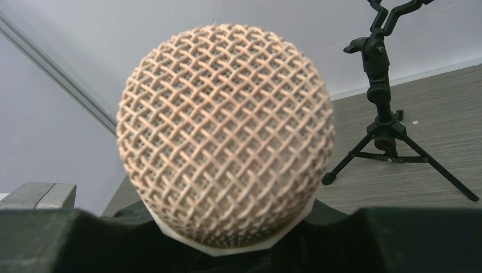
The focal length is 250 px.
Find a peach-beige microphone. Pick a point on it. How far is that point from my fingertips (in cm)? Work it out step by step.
Where the fingertips would meet: pixel (233, 169), depth: about 14.9 cm
Peach-beige microphone: pixel (226, 130), depth: about 6.1 cm
Forward = object depth - fingertip depth = 6.1 - 14.9 = -8.8 cm
Right of the fingertips: about 0.0 cm
Down from the fingertips: about -2.0 cm
Straight-line distance = sqrt(forward^2 + right^2 + down^2) = sqrt((-8.8)^2 + 0.0^2 + (-2.0)^2) = 9.0 cm
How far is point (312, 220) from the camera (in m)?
0.065
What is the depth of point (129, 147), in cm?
6.2
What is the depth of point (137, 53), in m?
0.576
